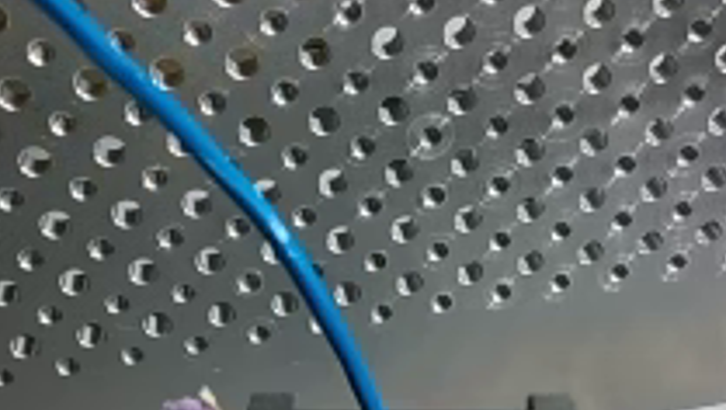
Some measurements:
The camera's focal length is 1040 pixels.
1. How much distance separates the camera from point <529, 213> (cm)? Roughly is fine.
~33 centimeters
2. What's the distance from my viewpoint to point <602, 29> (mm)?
~300 millimeters
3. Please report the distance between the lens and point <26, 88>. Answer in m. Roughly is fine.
~0.29 meters
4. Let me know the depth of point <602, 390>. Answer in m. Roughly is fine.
~0.37 meters
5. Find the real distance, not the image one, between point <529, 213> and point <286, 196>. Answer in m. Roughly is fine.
~0.08 meters
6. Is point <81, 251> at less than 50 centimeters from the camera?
yes
